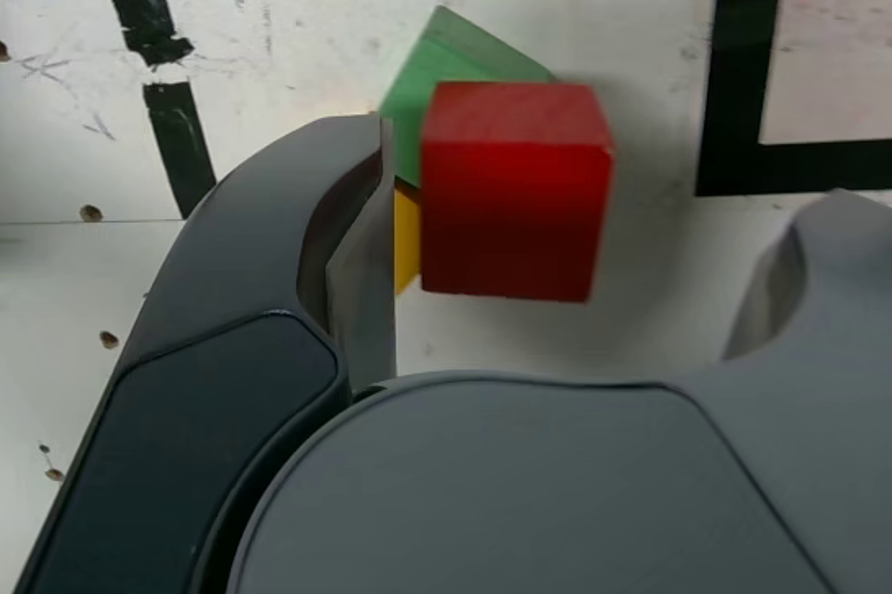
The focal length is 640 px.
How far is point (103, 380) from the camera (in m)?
0.30
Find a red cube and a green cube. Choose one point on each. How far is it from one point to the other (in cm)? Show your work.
Red cube: pixel (518, 154), depth ≈ 12.9 cm
Green cube: pixel (452, 48), depth ≈ 16.4 cm
Offset in the image plane ≈ 3.1 cm
Depth offset = 16.4 − 12.9 = 3.5 cm
Straight-line distance = √(offset in the image plane² + depth offset²) = √(3.1² + 3.5²) = 4.7 cm
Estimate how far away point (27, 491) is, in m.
0.35
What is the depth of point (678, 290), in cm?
22.6
